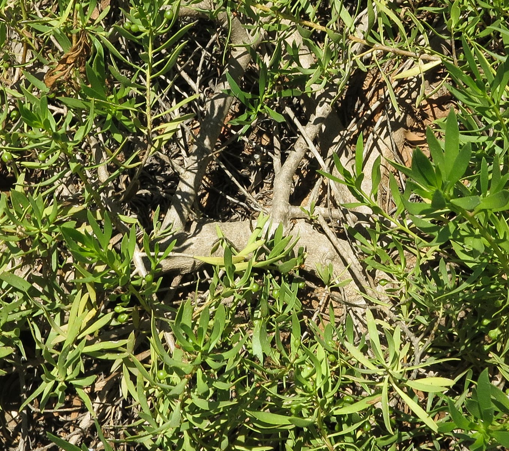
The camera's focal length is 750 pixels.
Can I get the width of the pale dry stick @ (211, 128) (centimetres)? about 1.6 centimeters
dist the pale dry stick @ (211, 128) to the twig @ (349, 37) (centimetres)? about 13.7 centimeters
